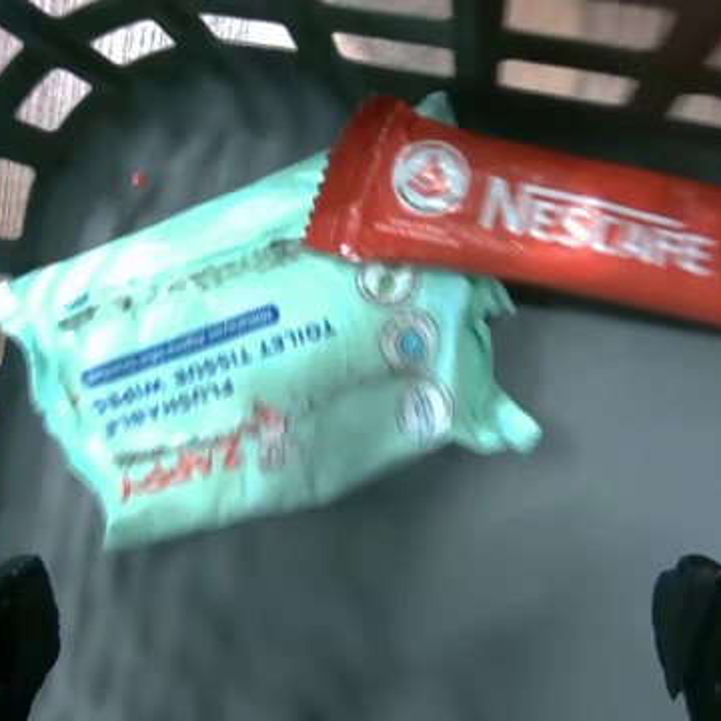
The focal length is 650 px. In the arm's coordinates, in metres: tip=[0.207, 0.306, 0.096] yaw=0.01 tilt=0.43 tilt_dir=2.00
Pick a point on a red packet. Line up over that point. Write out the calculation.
Red packet: pixel (453, 199)
Going straight down, the gripper lands at: (412, 476)
Offset right in the picture ≈ 0.012 m
Offset up in the picture ≈ 0.063 m
Picture right, in the arm's axes = (cos(yaw), sin(yaw)) = (cos(0.01), sin(0.01)) = (1.000, 0.010)
Picture up, in the arm's axes = (-sin(yaw), cos(yaw)) = (-0.010, 1.000)
Move = offset right · picture right + offset up · picture up = 0.012 · (1.000, 0.010) + 0.063 · (-0.010, 1.000) = (0.011, 0.063) m
Target = tip + move = (0.207, 0.306) + (0.011, 0.063) = (0.218, 0.369) m
Distance to move = √(0.011² + 0.063²) = 0.064 m
Lined up already (within 0.02 m)? 0.064 ≥ 0.02, so no
